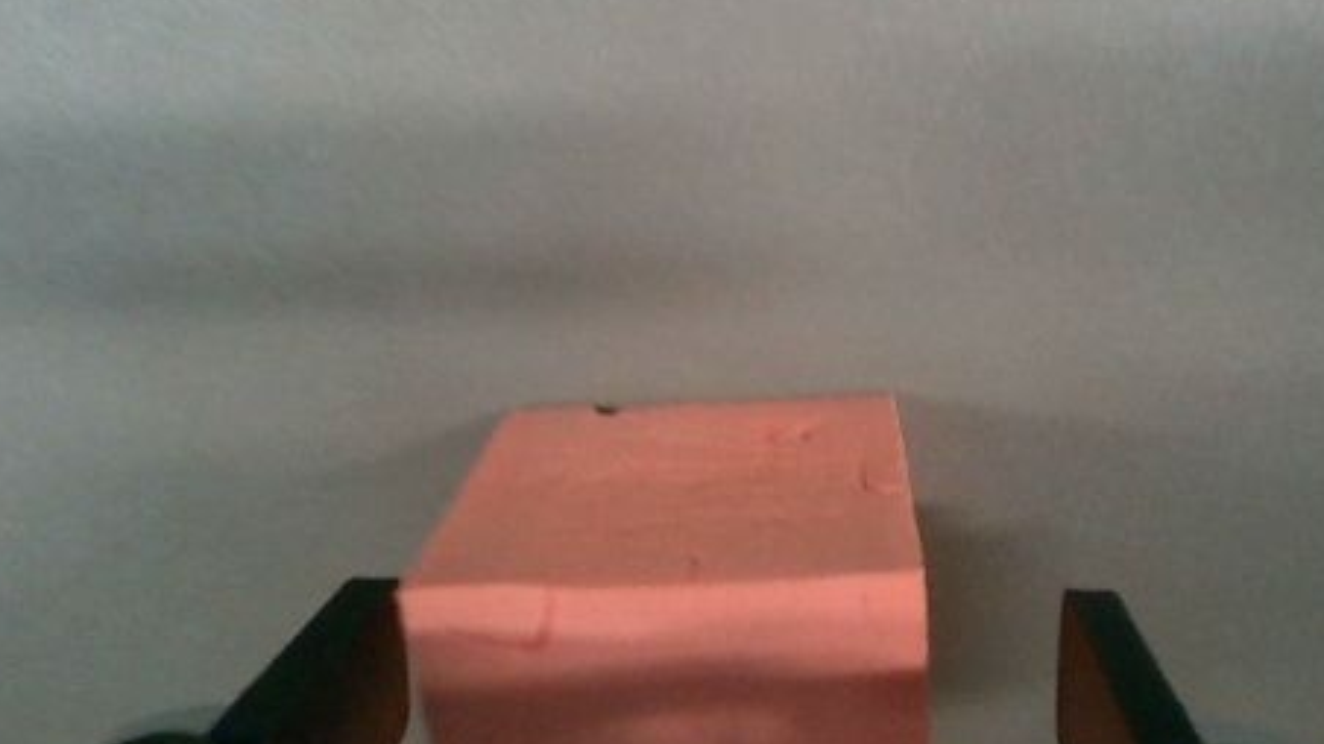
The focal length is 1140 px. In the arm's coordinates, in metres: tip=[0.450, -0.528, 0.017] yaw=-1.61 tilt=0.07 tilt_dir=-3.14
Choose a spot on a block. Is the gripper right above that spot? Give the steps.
Block: at (663, 607)
Spot straight below the gripper: (734, 655)
Error right in the image ~ -0.006 m
Error up in the image ~ 0.025 m
Image right, in the arm's axes = (cos(yaw), sin(yaw)) = (cos(-1.61), sin(-1.61)) = (-0.039, -0.999)
Image up, in the arm's axes = (-sin(yaw), cos(yaw)) = (0.999, -0.039)
Move = error right * image right + error up * image up = -0.006 * (-0.039, -0.999) + 0.025 * (0.999, -0.039) = (0.025, 0.005) m
Goal = tip + move = (0.450, -0.528) + (0.025, 0.005) = (0.475, -0.523) m
Length of the move = sqrt(0.025**2 + 0.005**2) = 0.025 m
Lined up (within 0.02 m)? 0.025 >= 0.02, so no
